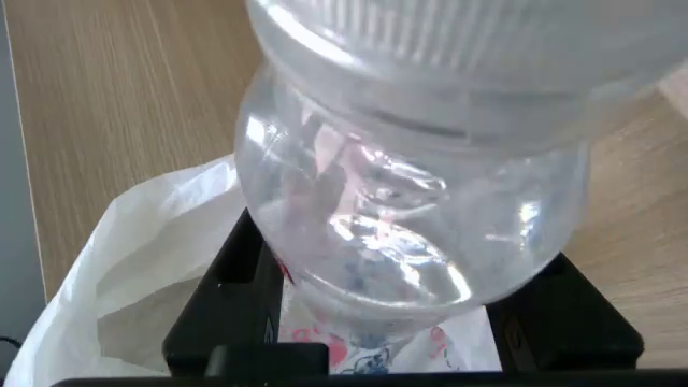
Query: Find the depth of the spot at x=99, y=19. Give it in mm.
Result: Roughly 392mm.
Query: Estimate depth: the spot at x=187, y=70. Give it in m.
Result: Roughly 0.400m.
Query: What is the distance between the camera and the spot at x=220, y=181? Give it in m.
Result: Roughly 0.278m.
